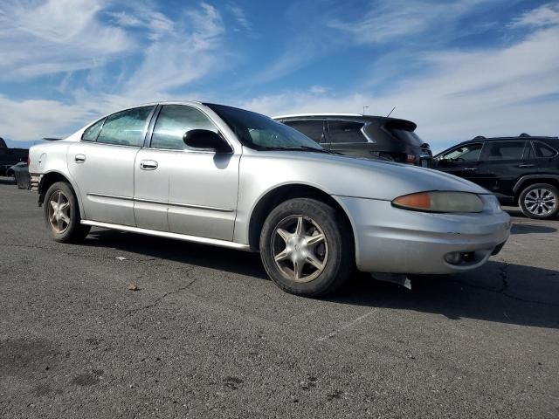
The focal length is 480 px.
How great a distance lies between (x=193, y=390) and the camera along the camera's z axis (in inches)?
83.4

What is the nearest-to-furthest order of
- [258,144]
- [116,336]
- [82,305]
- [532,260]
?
[116,336]
[82,305]
[258,144]
[532,260]

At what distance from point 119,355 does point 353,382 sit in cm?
119

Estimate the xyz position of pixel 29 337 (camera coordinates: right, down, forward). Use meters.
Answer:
(-1.39, 0.71, 2.66)

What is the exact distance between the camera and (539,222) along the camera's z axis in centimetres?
918

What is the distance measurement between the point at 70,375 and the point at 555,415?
2.16 meters

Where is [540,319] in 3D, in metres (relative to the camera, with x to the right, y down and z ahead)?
(1.79, 0.75, 3.28)

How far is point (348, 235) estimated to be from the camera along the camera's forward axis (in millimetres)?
3359

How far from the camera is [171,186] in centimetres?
414

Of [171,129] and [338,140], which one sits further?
[338,140]

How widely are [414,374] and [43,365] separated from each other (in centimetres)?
182

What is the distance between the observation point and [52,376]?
7.30 feet

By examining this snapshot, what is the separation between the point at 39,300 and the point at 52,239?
2298 millimetres

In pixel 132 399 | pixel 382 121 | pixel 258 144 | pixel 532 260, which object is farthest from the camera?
pixel 382 121

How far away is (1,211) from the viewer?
316 inches

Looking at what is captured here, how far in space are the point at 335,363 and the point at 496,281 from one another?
2.42m

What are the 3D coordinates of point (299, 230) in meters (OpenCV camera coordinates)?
(0.14, 0.16, 3.52)

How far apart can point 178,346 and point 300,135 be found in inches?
111

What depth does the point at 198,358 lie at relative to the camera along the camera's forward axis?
244 centimetres

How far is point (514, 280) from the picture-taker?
14.1 ft

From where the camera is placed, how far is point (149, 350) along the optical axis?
8.26ft

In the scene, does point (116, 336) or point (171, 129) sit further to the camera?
point (171, 129)

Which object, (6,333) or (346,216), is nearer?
(6,333)
